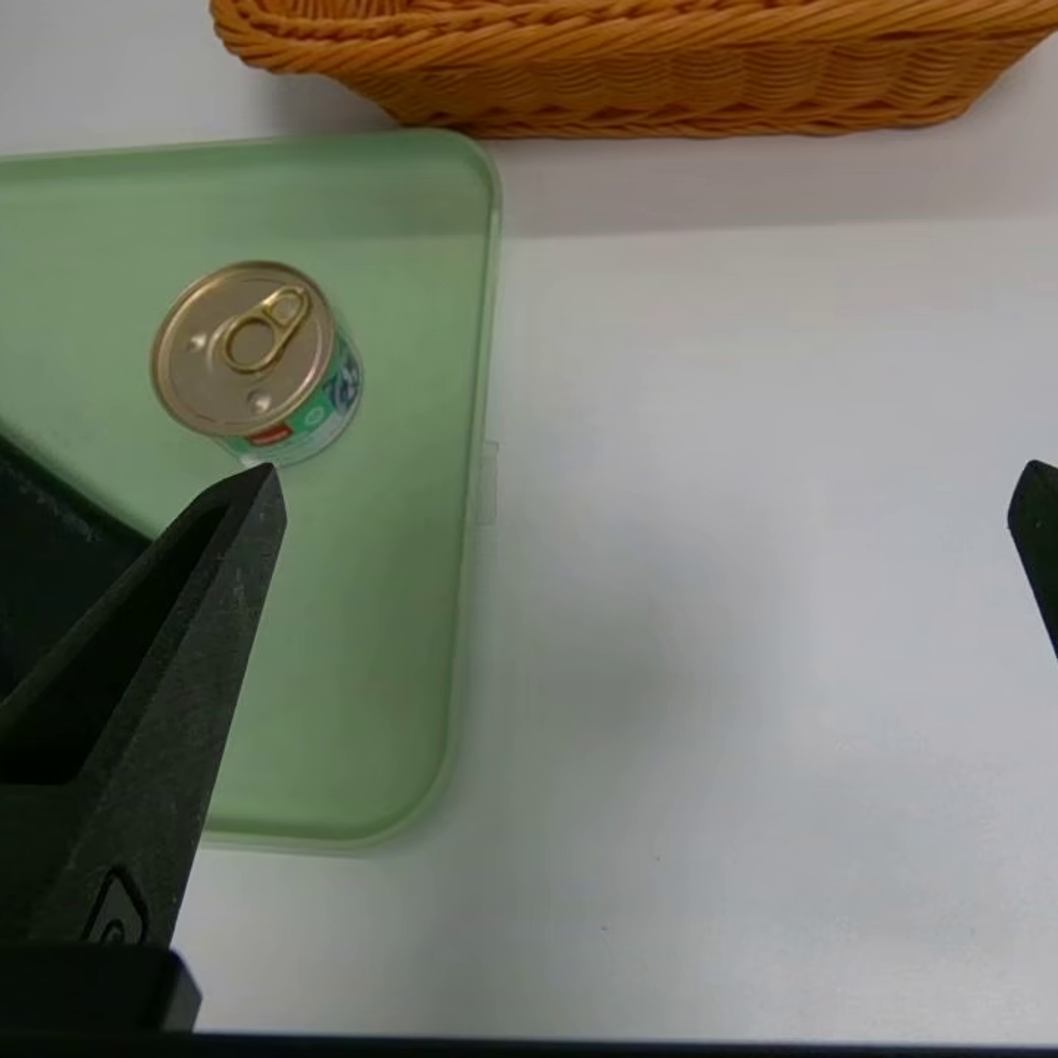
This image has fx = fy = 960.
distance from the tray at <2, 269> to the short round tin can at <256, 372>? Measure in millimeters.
161 mm
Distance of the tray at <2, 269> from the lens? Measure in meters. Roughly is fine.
0.40 m
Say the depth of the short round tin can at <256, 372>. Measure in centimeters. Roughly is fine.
32 cm
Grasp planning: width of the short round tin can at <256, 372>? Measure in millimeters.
72 mm
